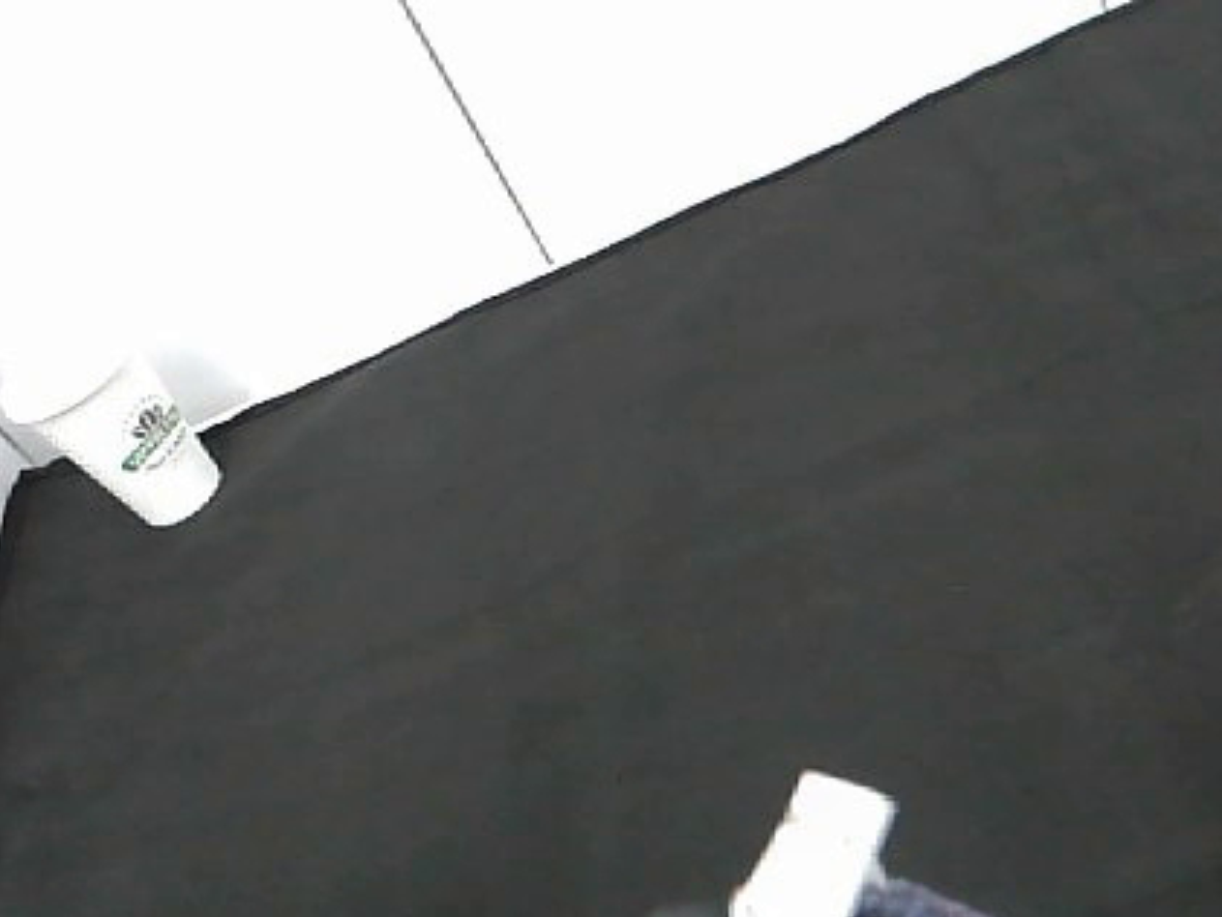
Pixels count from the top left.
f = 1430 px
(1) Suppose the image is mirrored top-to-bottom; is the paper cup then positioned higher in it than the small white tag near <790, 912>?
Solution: No.
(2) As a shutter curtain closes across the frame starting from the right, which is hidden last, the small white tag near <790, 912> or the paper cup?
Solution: The paper cup.
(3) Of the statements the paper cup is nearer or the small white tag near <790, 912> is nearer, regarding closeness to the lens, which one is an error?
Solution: The paper cup is nearer.
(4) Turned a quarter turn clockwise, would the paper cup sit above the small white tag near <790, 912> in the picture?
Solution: Yes.
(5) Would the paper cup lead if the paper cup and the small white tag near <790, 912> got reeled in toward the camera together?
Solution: No.
